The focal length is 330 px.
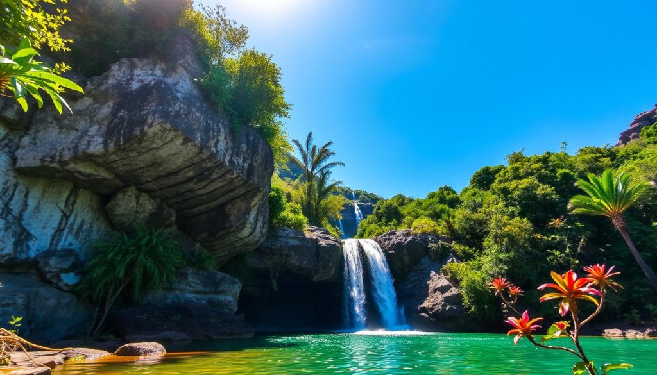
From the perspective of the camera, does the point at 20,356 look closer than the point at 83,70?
Yes

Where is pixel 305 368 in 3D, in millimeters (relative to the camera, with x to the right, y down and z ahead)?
(-451, 3486, 6297)

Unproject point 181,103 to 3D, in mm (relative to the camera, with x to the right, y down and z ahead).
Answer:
(-5393, -3092, 12023)

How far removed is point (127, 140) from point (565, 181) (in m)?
27.2

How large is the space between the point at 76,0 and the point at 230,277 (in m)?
13.2

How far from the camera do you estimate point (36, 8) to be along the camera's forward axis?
11.0 meters

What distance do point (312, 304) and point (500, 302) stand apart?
1307 cm

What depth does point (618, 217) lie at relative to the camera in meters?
16.8

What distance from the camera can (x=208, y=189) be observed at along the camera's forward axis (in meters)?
14.1

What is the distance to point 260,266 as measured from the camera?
2005 cm

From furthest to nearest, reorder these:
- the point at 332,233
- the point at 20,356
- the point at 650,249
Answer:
the point at 332,233, the point at 650,249, the point at 20,356

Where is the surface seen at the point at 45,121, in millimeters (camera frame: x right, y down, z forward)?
(-9852, -2298, 11367)

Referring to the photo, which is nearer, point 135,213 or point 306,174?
point 135,213

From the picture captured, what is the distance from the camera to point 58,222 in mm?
12031

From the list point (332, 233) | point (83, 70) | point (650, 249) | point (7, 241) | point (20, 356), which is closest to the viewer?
point (20, 356)

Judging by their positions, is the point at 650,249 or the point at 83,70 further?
the point at 650,249

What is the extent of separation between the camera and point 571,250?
1914 cm

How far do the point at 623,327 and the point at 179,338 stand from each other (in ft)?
66.5

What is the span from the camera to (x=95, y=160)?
11586 millimetres

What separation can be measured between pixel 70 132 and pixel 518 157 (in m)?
33.8

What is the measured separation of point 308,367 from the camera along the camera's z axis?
6363mm

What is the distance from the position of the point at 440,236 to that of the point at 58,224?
22715 mm

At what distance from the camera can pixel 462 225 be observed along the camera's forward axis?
82.0 feet
